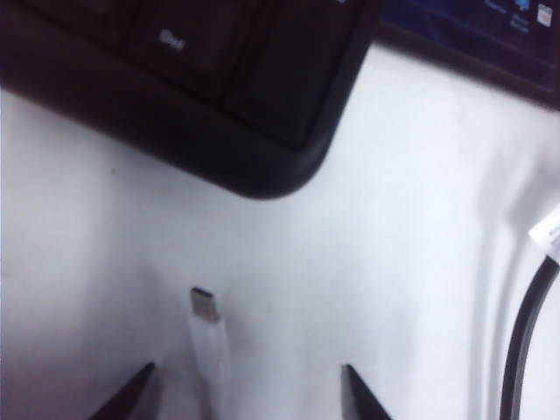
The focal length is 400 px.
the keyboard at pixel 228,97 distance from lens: 7.6 centimetres
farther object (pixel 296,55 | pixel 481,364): pixel 481,364
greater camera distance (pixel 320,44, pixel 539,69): pixel 539,69
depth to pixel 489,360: 16.2 centimetres
